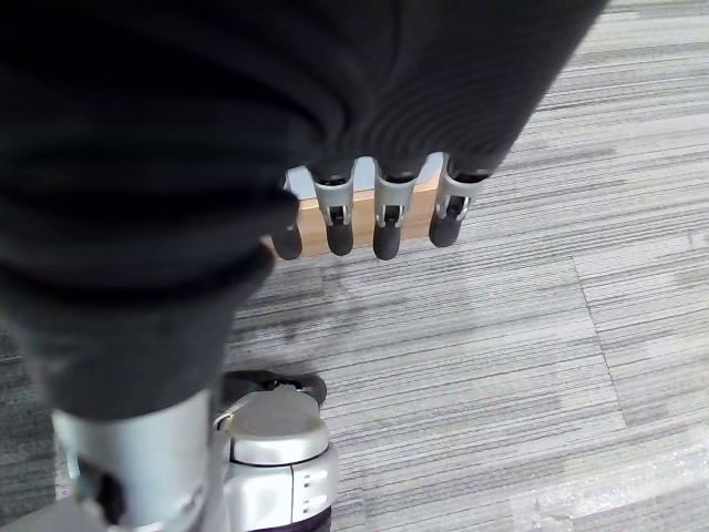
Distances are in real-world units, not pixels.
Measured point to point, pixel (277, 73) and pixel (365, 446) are 0.672 meters apart.
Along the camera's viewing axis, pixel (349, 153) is 0.088 meters out.
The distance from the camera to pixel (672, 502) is 0.627 meters.
